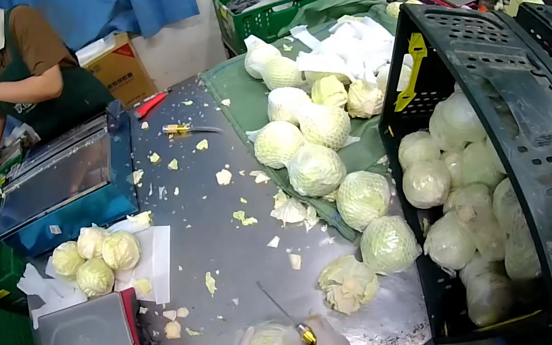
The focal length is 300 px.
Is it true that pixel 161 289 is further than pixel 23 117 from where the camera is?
No

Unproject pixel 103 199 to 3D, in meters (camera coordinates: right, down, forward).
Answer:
(-0.472, 0.077, 0.712)

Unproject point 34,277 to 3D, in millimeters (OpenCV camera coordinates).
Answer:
(-717, 316, 613)

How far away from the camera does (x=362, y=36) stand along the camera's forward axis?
90.1 centimetres

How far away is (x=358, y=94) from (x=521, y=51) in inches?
17.66

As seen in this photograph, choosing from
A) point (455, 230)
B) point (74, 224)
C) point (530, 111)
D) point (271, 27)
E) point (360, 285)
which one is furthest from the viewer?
point (271, 27)

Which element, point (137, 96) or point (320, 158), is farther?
point (137, 96)

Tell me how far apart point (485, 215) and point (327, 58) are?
588mm

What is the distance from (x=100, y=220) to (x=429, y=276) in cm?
85.1

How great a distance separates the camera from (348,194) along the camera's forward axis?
602mm

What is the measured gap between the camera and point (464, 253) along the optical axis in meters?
0.486

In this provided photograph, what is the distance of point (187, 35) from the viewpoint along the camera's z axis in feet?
5.429

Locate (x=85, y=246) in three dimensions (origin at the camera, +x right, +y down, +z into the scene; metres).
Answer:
(-0.470, 0.184, 0.603)

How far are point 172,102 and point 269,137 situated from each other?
0.451m

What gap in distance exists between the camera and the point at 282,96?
2.455 feet

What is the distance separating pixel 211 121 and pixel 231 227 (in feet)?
1.184

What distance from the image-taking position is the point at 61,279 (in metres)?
0.629

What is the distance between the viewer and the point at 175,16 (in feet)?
4.760

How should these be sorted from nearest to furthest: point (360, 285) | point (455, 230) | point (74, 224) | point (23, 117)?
point (455, 230), point (360, 285), point (74, 224), point (23, 117)

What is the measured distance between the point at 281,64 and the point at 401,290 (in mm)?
709

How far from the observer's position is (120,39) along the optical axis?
1325 mm

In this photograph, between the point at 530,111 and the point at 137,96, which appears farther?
the point at 137,96

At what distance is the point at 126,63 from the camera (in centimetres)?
137.4
